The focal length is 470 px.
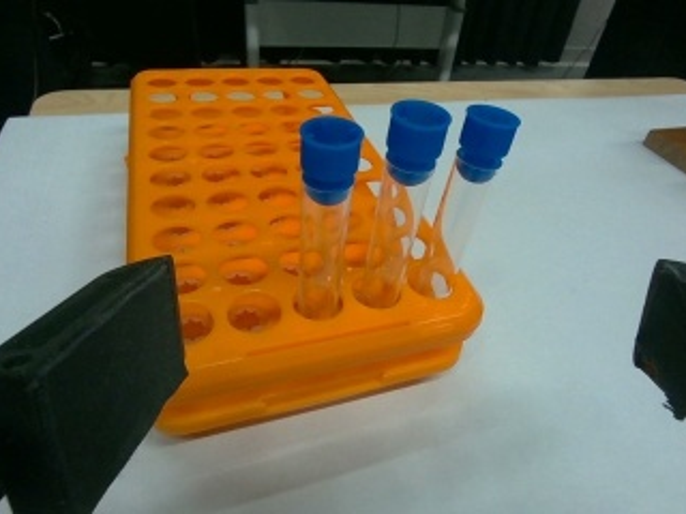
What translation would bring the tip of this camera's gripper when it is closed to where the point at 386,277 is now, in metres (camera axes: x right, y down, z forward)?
(0.000, 0.000, 0.050)

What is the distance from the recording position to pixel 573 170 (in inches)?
14.21

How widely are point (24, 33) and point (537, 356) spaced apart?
138.8 centimetres

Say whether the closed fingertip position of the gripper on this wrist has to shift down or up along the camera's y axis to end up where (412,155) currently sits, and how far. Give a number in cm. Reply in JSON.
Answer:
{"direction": "up", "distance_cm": 3.4}

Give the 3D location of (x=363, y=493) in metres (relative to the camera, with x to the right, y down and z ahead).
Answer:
(0.007, 0.084, 0.164)

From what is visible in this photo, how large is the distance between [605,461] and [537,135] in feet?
0.983

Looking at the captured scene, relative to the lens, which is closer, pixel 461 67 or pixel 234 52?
pixel 234 52

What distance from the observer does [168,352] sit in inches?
3.17

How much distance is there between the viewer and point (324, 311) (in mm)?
160

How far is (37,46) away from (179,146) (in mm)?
1248

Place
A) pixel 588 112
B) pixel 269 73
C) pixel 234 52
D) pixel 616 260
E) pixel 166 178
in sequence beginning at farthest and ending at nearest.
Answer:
pixel 234 52 → pixel 588 112 → pixel 269 73 → pixel 616 260 → pixel 166 178

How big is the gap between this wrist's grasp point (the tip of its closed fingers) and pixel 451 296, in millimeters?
69

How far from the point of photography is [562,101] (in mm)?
471

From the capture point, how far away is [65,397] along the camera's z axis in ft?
0.193

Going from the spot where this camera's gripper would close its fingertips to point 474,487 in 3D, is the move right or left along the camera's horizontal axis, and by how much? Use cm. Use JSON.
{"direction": "right", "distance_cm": 3.3}

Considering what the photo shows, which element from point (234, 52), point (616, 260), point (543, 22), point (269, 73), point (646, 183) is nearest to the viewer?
point (616, 260)

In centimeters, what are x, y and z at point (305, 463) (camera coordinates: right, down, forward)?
(-1.4, 7.6, 17.0)

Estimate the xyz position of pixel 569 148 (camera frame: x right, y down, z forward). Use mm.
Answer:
(194, -93, 389)

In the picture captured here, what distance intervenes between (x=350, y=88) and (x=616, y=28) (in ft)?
4.237

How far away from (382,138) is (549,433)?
0.833 feet

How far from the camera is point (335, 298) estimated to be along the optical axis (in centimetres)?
15.9

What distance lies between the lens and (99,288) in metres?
0.074

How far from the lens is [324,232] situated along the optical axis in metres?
0.137

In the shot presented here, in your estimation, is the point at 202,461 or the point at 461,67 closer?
the point at 202,461

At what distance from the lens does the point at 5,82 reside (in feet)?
3.785

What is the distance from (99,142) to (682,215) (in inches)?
16.48

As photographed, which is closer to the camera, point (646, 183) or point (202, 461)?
point (202, 461)
